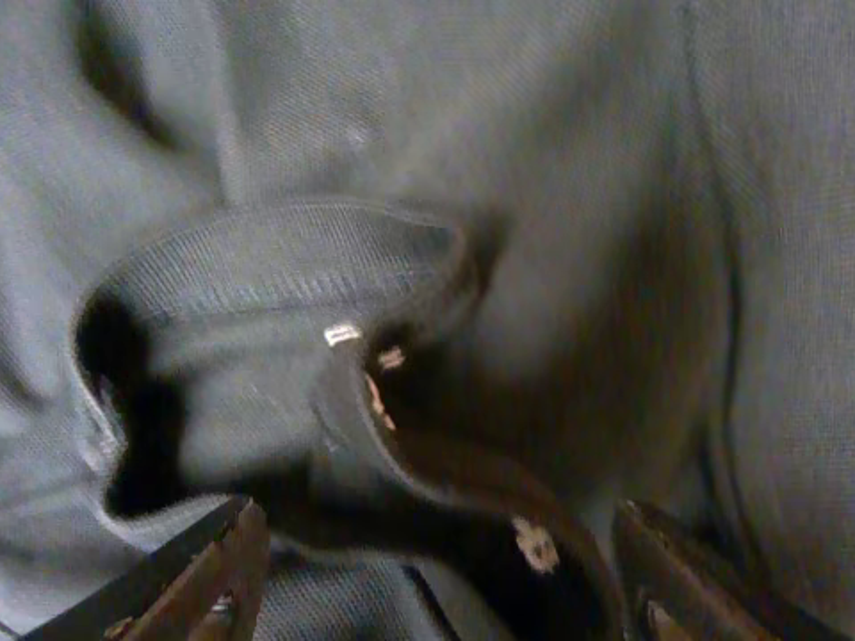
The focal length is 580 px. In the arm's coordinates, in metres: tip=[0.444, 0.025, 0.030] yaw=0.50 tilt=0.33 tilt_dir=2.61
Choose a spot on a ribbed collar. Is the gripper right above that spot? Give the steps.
Ribbed collar: pixel (282, 250)
Spot straight below the gripper: (461, 460)
Error right in the image ≈ -0.040 m
Error up in the image ≈ 0.044 m
Image right, in the arm's axes = (cos(yaw), sin(yaw)) = (cos(0.50), sin(0.50)) = (0.878, 0.479)
Image up, in the arm's axes = (-sin(yaw), cos(yaw)) = (-0.479, 0.878)
Move = error right × image right + error up × image up = -0.040 × (0.878, 0.479) + 0.044 × (-0.479, 0.878) = (-0.056, 0.019) m
New position = tip + move = (0.444, 0.025) + (-0.056, 0.019) = (0.388, 0.044) m
Length of the move = √((-0.056)² + 0.019²) = 0.059 m
Lined up (within 0.02 m)? 0.059 ≥ 0.02, so no
